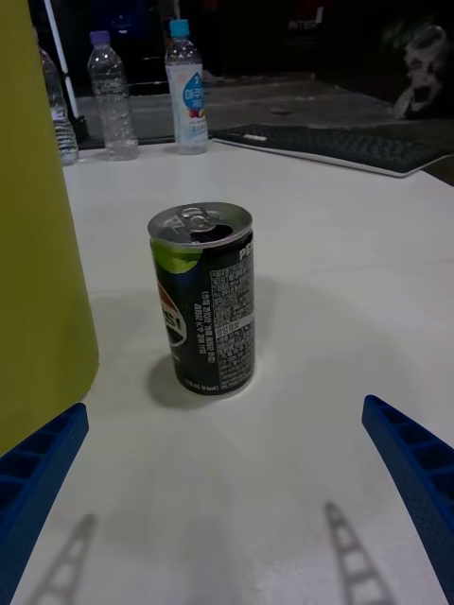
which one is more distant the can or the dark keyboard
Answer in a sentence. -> My answer is the dark keyboard.
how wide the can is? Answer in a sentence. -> That'd be about 5.0 cm.
